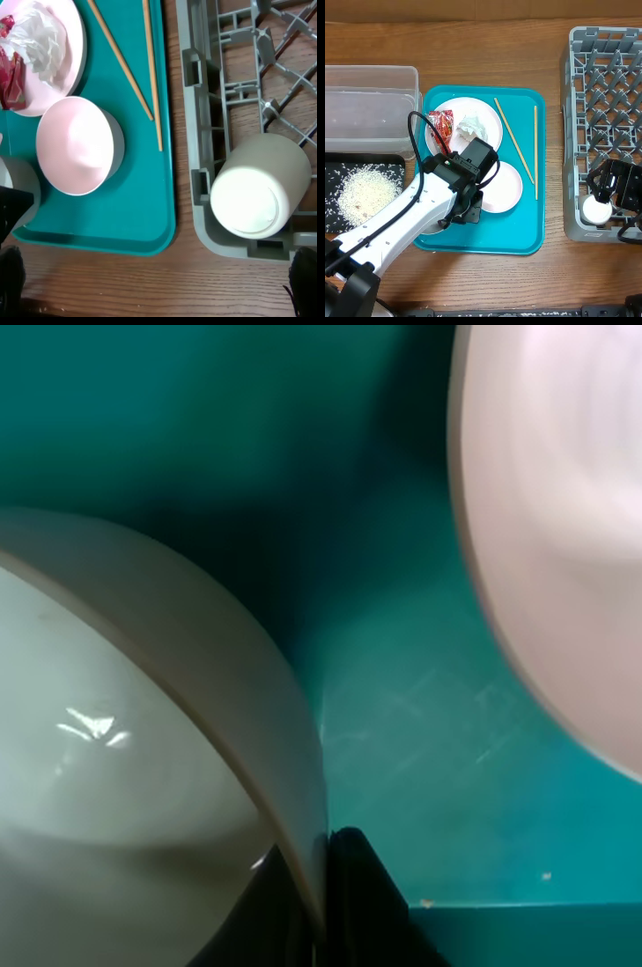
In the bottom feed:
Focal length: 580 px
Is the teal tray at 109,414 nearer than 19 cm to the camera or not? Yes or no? yes
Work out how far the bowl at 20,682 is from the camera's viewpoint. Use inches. about 5.2 in
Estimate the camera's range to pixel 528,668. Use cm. about 7.7 cm
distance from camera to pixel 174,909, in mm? about 138 mm
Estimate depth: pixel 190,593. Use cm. about 9.5 cm
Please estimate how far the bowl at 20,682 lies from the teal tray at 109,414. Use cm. about 6.3 cm
